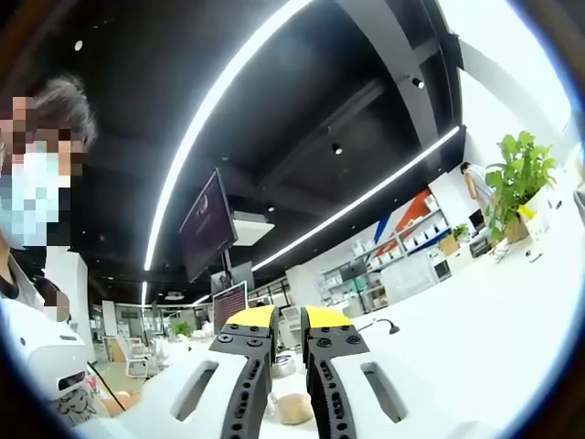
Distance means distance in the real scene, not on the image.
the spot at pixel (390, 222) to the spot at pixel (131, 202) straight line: 6.41m
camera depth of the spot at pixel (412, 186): 4.50m
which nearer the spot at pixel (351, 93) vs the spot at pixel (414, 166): The spot at pixel (351, 93)
